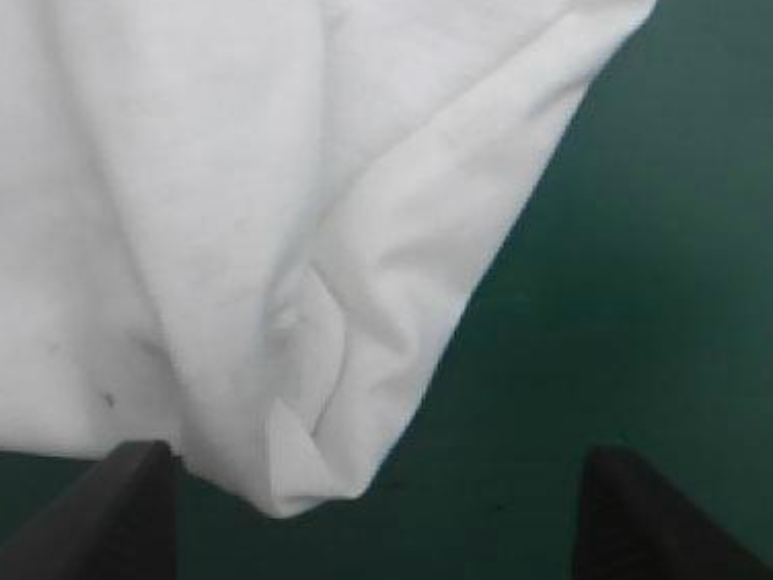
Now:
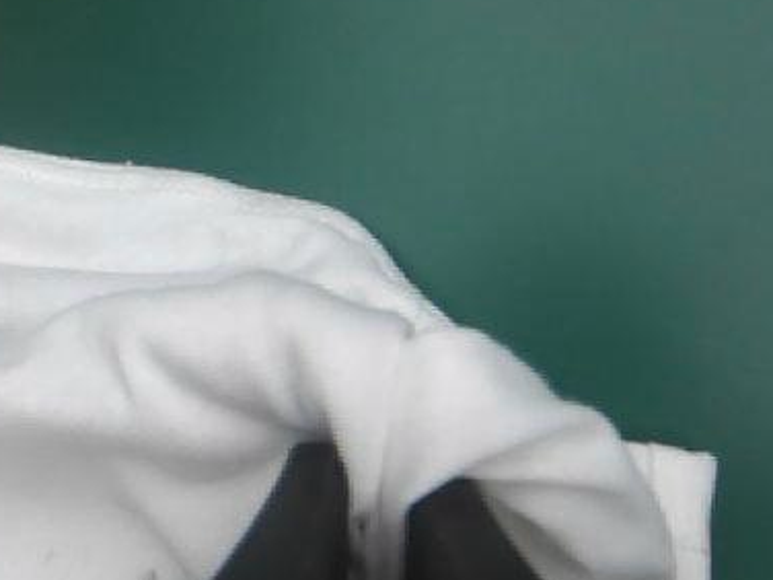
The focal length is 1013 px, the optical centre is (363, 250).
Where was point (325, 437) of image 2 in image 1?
moved
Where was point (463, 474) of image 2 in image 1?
moved
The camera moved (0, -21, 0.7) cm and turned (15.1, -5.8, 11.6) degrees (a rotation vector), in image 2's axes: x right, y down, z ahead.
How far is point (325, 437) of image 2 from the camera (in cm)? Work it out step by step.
In image 1: it moved, so can't triangulate
Depth ≈ 12.0 cm
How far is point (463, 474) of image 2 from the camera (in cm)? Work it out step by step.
In image 1: it moved, so can't triangulate
Depth ≈ 10.5 cm
